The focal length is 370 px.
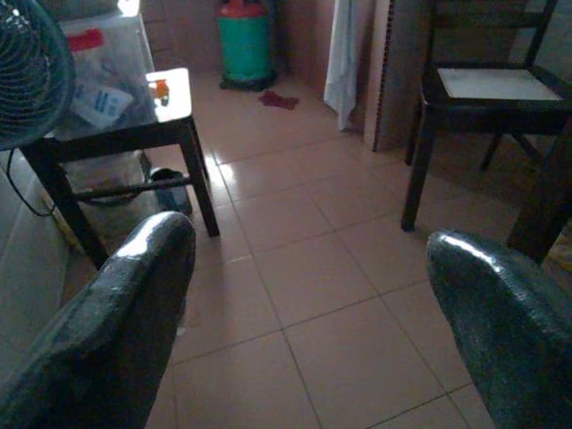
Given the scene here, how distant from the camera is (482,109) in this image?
0.868 m

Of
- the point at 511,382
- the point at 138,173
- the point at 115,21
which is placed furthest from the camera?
the point at 138,173

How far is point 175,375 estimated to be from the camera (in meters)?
0.830

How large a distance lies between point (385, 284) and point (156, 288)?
3.208 ft

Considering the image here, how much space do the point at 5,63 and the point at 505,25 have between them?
1.215 meters

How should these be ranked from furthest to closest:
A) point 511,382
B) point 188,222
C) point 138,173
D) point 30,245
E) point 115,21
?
point 138,173
point 30,245
point 115,21
point 188,222
point 511,382

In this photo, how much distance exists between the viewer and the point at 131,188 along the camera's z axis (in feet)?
3.286

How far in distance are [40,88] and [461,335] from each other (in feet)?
2.049

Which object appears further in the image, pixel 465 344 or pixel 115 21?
pixel 115 21

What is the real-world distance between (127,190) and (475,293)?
104.7cm

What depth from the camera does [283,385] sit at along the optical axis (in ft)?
2.644

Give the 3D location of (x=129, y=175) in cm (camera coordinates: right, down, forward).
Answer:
(-47.5, -11.1, 107.2)

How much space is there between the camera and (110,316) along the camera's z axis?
0.198ft

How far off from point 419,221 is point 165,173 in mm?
850

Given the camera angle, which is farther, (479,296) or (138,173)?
(138,173)

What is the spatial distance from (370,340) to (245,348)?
0.986 ft

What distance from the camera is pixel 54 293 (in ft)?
3.145

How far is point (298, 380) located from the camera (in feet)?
2.666

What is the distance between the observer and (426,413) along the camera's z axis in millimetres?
751

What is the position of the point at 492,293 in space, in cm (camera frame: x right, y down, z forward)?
(4.1, 1.6, 7.3)

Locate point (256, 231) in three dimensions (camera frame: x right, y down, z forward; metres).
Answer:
(-0.109, 0.060, 1.173)

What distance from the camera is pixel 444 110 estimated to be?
883mm

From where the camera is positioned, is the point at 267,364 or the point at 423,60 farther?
the point at 423,60
